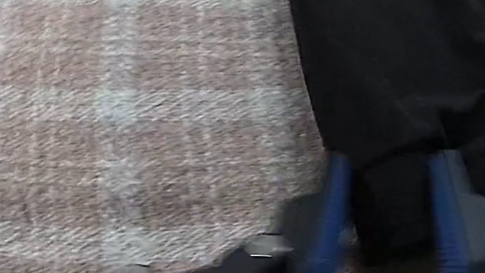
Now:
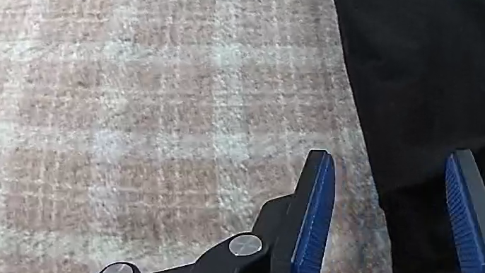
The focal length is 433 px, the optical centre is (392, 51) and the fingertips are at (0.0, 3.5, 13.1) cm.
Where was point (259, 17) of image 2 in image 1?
out of view
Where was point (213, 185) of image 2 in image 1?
[91, 155]
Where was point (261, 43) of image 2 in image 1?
out of view
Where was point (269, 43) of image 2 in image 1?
out of view
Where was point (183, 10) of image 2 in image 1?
out of view
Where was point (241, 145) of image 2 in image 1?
[128, 105]
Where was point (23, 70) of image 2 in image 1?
out of view
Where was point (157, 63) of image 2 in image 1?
[44, 2]
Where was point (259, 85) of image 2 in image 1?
[157, 30]
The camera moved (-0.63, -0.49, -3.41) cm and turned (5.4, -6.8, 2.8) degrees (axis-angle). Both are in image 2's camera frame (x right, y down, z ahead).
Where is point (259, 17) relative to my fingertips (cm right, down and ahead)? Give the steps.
Match in image 1: out of view, so can't triangulate
Estimated depth ~ 18.0 cm
Right of the camera ~ -5.7 cm
Down from the camera ~ -1.5 cm
From the fingertips = (right, down, depth) - fingertips = (-5.7, -1.5, 18.0) - (0.0, 3.5, 13.1) = (-5.7, -5.0, 4.9) cm
Between the fingers? no
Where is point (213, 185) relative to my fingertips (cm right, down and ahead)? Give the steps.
Match in image 1: (91, 155)
Lens distortion: too large to triangulate
Estimated depth ~ 13.1 cm
Right of the camera ~ -6.0 cm
Down from the camera ~ 4.5 cm
From the fingertips = (right, down, depth) - fingertips = (-6.0, 4.5, 13.1) - (0.0, 3.5, 13.1) = (-6.0, 1.0, 0.0) cm
Between the fingers? no
